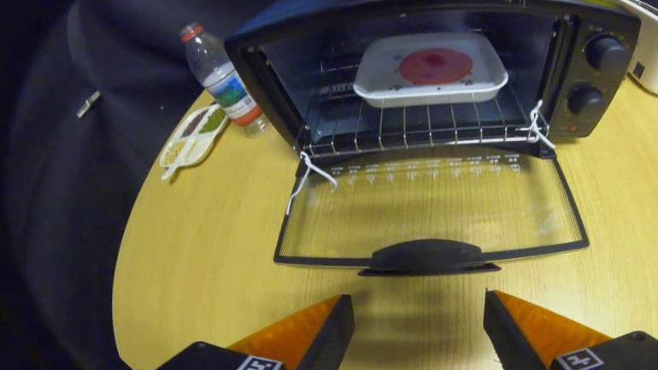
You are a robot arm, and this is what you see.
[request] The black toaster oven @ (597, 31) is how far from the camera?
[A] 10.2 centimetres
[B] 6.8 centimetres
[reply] A
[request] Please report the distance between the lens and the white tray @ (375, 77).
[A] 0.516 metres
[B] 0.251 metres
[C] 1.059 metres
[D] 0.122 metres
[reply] B
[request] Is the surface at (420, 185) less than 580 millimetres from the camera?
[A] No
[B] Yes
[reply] B
